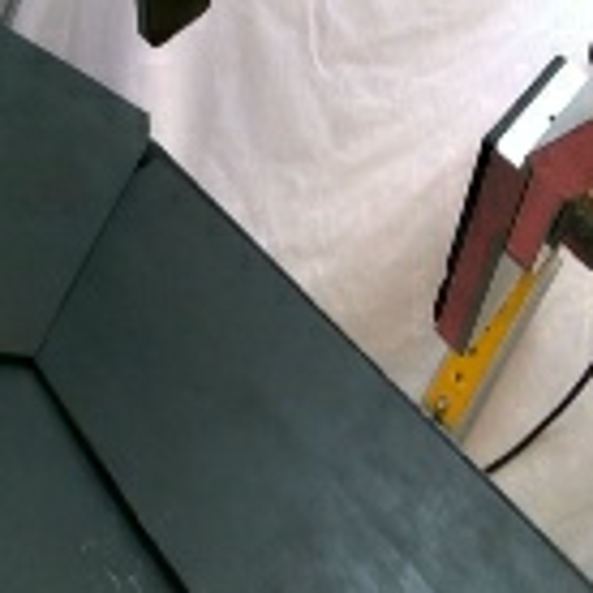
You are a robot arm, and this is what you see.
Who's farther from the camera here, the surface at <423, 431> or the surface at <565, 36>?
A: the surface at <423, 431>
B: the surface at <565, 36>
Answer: B
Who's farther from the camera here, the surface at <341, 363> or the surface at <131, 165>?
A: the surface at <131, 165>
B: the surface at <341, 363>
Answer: A
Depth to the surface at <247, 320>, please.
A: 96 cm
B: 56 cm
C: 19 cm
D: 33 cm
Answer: B
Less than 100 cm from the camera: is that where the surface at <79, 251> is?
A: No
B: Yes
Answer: B
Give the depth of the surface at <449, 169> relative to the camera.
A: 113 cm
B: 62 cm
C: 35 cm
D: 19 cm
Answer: B
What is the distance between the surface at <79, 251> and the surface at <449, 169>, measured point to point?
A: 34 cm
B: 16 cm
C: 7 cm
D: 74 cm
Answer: A
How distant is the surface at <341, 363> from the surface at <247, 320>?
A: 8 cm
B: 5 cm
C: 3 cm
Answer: A
